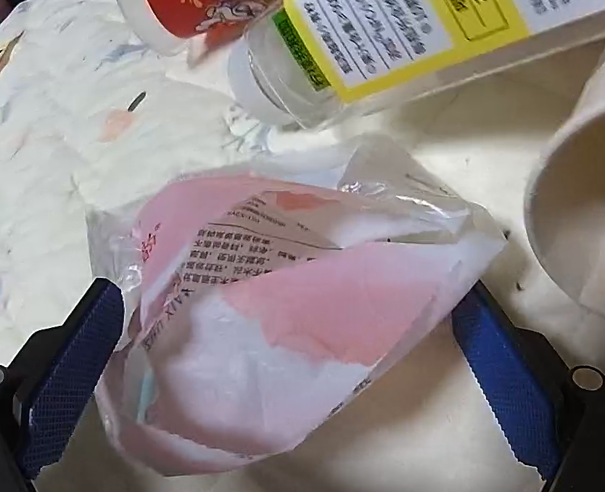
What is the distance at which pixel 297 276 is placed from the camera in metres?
0.101

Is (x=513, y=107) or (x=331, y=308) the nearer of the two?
(x=331, y=308)

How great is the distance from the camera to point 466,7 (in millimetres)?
80

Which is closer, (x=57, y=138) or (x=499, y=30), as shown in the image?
(x=499, y=30)

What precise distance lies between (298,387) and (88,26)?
1.195ft

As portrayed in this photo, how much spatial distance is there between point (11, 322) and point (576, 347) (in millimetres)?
252

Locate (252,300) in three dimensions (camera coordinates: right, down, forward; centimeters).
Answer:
(-1.1, 1.3, 10.1)

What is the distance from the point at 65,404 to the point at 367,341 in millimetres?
66

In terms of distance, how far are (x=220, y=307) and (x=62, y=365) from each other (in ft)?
0.127

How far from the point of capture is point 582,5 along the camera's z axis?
6.5 centimetres

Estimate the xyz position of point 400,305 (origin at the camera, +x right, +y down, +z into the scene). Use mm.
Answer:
(21, 14, 97)

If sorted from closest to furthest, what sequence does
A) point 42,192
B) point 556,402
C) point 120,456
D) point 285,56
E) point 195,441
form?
point 556,402, point 195,441, point 285,56, point 120,456, point 42,192

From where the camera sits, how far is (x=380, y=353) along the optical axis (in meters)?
0.094

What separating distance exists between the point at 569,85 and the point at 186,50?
200mm

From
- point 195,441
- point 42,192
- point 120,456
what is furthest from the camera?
point 42,192

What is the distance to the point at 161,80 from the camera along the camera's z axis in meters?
0.229

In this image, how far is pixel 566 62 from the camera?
0.441 ft

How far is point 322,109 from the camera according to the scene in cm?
13.4

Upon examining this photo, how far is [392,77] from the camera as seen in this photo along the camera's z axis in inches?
4.11

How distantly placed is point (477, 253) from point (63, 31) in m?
0.419

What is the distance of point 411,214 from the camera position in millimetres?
106

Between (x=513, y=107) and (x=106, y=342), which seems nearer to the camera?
(x=106, y=342)

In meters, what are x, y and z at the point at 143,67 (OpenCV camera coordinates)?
(-0.098, -0.107, 0.245)
